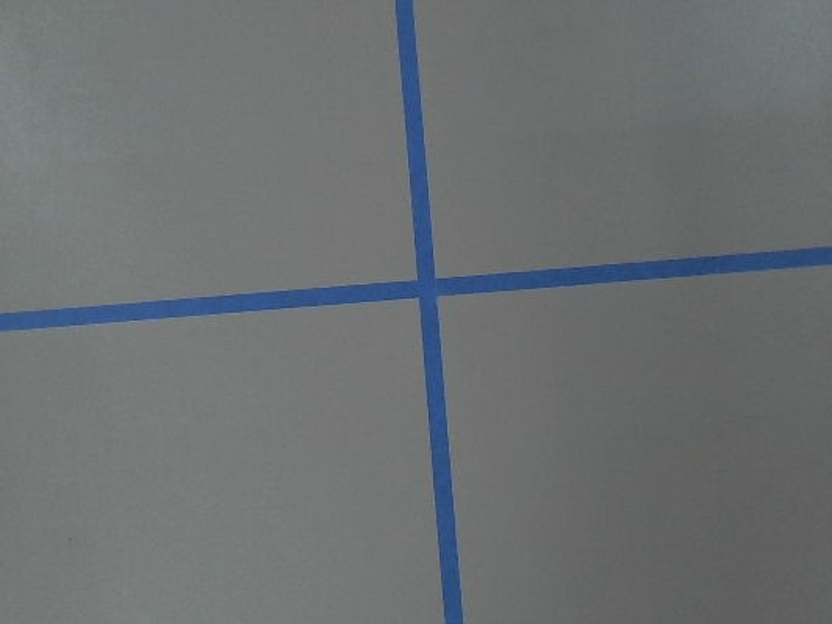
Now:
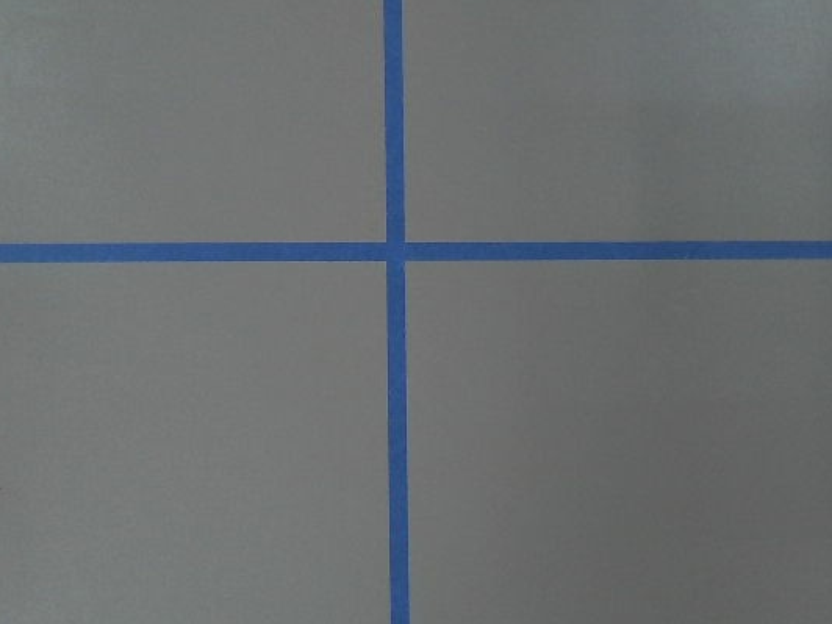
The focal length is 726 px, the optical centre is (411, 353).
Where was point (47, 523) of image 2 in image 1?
[116, 569]
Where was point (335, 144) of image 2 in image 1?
[362, 190]
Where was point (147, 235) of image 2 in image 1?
[191, 290]
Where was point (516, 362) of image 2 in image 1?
[553, 387]
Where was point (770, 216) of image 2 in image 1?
[798, 224]
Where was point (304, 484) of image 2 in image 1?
[354, 518]
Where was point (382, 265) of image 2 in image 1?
[414, 302]
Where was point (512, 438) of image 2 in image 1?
[554, 462]
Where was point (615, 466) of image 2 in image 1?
[659, 484]
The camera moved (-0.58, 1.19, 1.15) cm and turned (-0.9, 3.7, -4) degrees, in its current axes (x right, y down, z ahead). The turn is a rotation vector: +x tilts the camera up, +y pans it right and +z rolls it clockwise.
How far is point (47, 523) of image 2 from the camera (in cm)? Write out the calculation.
Match in image 1: (116, 569)
Lens distortion: small
Without the rotation = (116, 569) rotated by (0.9, -3.7, 4) degrees = (47, 540)
Disparity in y = 540 - 523 = 17 px
Pixels from centre = 540 - 353 = 187 px
Depth = (focal length * move down - pixels from centre * move ahead) / disparity = (726 * 1.19 - 187 * 1.15) / 17 = (863.94 - 215.05) / 17 = 648.89 / 17 = 38.2 cm
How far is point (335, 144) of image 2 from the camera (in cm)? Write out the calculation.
Match in image 1: (362, 190)
Lens distortion: small
Without the rotation = (362, 190) rotated by (0.9, -3.7, 4) degrees = (326, 172)
Disparity in y = 172 - 144 = 28 px
Pixels from centre = 172 - 353 = -181 px
Depth = (focal length * move down - pixels from centre * move ahead) / disparity = (726 * 1.19 - (-181) * 1.15) / 28 = (863.94 - (-208.15)) / 28 = 1072.09 / 28 = 38.3 cm
